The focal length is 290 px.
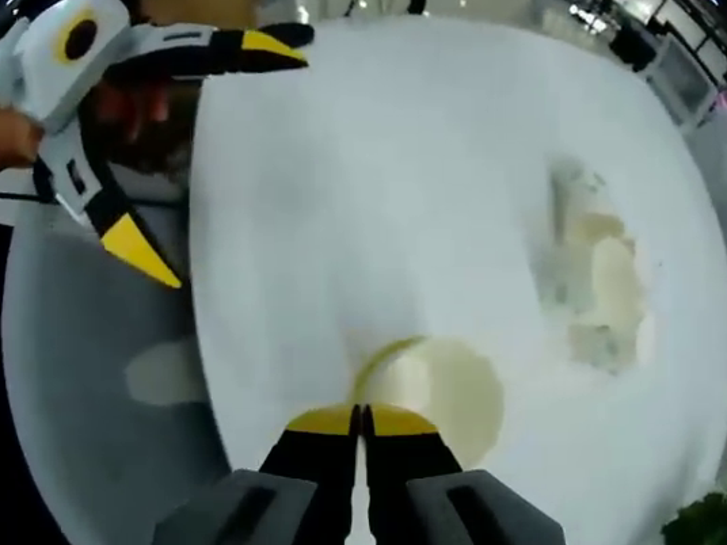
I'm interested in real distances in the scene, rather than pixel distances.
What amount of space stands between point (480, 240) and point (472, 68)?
0.267 meters

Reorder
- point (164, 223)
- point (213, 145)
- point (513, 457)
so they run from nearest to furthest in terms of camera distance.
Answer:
point (513, 457) → point (164, 223) → point (213, 145)

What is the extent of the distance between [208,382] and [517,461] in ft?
0.972

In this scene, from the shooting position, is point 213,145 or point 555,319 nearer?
point 555,319

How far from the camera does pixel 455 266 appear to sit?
241 millimetres

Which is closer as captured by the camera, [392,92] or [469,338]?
[469,338]

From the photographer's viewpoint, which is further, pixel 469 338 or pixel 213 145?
pixel 213 145

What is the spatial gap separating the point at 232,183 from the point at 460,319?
248 mm

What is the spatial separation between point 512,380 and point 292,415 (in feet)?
0.631

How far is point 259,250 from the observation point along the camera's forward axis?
0.786 feet

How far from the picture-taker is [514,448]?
204 millimetres

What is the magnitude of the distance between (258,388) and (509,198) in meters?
0.294

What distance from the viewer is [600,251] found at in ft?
0.532

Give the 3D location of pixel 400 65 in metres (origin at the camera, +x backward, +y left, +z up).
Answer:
(-0.300, -0.050, 0.268)

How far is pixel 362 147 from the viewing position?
0.872ft

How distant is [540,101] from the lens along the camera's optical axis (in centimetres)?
30.0

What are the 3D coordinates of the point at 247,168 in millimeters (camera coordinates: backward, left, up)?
(-258, 115, 105)

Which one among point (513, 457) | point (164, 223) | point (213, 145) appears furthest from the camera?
point (213, 145)

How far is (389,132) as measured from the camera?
27.1 centimetres

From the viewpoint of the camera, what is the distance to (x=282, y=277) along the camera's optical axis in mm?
235

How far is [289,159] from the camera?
26.1 centimetres

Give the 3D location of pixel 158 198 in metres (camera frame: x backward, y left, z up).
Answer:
(-0.227, 0.204, 0.075)

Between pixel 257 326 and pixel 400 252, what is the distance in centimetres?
13.6
